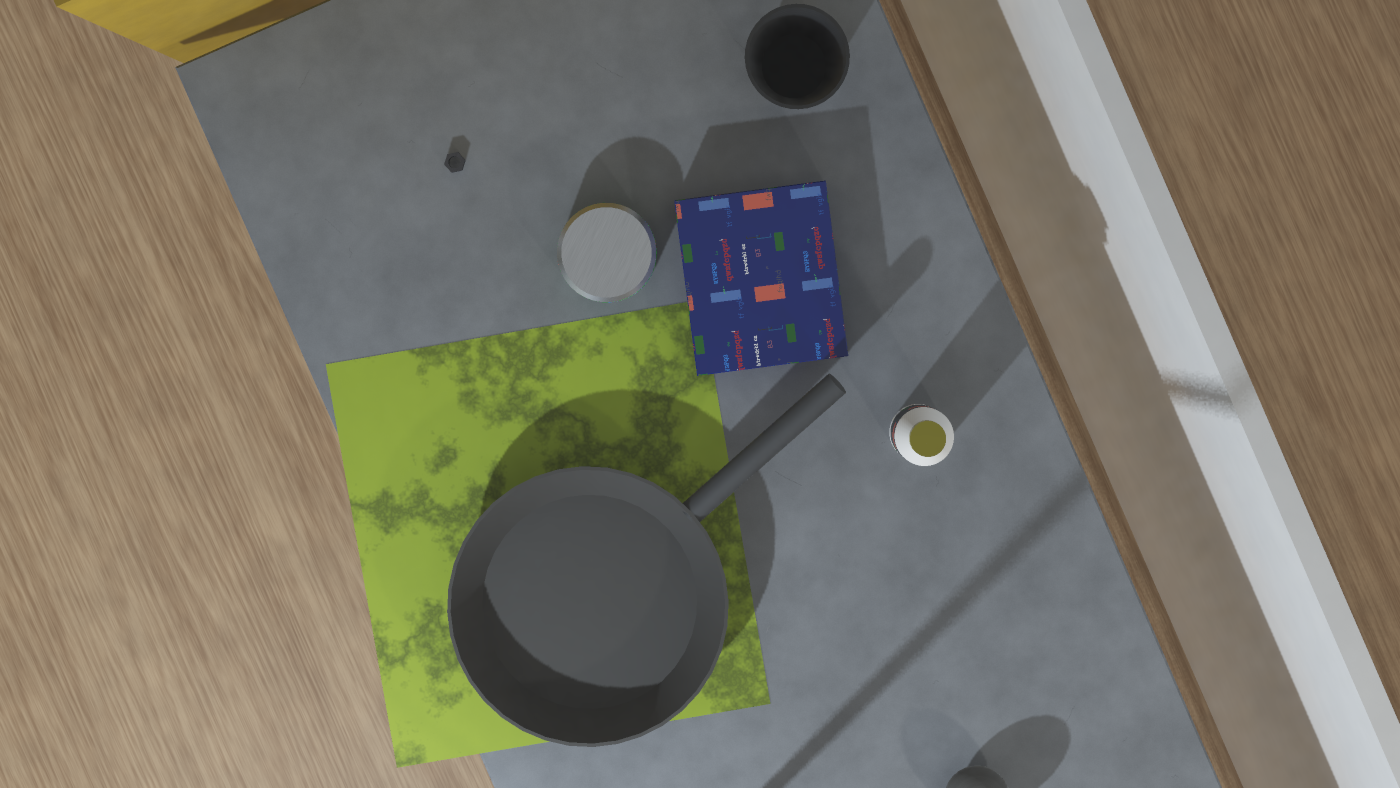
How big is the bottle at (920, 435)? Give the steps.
Actual size ≈ 4.8 cm
Endpoints: (905, 458), (937, 410)
Apparent size = sqrt((937 - 905)^2 + (458 - 410)^2) = 58 px
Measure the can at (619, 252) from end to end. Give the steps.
Actual size ≈ 8.4 cm
Endpoints: (557, 252), (656, 252)
Apparent size = 656 - 557 = 99 px
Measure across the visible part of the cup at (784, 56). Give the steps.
Actual size ≈ 8.8 cm
Endpoints: (745, 56), (849, 56)
Apparent size = 849 - 745 = 104 px
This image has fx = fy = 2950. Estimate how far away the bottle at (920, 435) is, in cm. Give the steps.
Depth = focal length * actual size / apparent size = 2950 * 4.8 / 58 = 244.1 cm
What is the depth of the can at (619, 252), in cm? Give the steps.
Depth = focal length * actual size / apparent size = 2950 * 8.4 / 99 = 250.3 cm
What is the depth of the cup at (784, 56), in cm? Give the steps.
Depth = focal length * actual size / apparent size = 2950 * 8.8 / 104 = 249.6 cm
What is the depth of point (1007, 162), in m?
3.040
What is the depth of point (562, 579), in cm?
254.9
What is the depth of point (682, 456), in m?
2.550
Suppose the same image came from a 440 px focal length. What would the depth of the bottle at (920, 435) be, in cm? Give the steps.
Depth = focal length * actual size / apparent size = 440 * 4.8 / 58 = 36.4 cm
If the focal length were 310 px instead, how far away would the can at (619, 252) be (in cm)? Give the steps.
Depth = focal length * actual size / apparent size = 310 * 8.4 / 99 = 26.3 cm
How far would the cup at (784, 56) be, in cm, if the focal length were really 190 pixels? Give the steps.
Depth = focal length * actual size / apparent size = 190 * 8.8 / 104 = 16.1 cm
